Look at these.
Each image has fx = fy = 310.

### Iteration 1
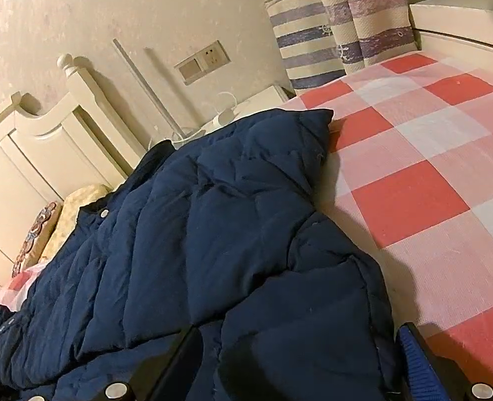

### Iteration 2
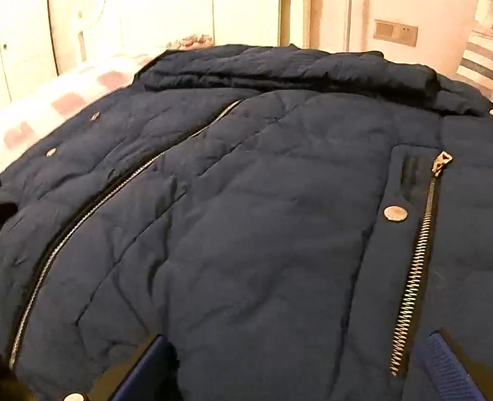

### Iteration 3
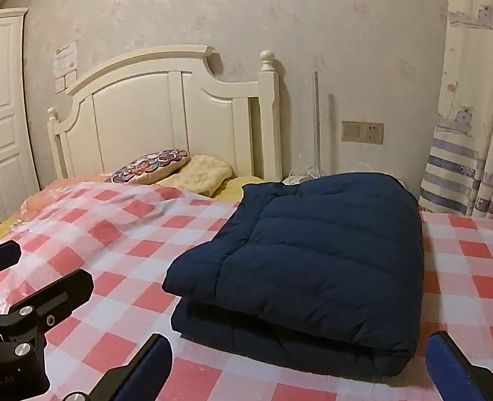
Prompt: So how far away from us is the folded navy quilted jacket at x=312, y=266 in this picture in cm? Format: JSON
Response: {"result_cm": 26.1}

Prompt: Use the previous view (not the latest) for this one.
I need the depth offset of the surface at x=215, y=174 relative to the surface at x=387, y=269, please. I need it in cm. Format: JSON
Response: {"result_cm": 6.3}

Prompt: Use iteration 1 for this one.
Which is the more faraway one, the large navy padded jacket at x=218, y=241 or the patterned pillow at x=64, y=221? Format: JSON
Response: {"result": "patterned pillow"}

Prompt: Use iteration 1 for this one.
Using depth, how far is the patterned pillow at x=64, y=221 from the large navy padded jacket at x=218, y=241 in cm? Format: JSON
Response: {"result_cm": 99.6}

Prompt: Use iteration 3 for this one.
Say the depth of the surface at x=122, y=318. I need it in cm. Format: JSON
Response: {"result_cm": 36.0}

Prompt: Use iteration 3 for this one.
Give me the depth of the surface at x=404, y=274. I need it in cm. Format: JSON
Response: {"result_cm": 25.3}

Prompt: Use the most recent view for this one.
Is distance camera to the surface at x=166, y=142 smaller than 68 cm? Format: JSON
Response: {"result": false}

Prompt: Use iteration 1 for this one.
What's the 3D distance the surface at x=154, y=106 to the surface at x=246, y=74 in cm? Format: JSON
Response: {"result_cm": 33.8}

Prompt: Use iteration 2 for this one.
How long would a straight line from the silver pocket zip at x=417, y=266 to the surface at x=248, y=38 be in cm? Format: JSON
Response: {"result_cm": 133.5}

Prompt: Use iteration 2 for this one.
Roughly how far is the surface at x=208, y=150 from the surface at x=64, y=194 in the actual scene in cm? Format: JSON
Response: {"result_cm": 11.0}

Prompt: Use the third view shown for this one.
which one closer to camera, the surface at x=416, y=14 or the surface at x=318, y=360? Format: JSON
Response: {"result": "surface at x=318, y=360"}

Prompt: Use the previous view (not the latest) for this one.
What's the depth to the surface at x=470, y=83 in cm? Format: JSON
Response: {"result_cm": 70.6}

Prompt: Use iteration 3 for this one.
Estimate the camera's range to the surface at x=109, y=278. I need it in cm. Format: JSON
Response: {"result_cm": 44.8}

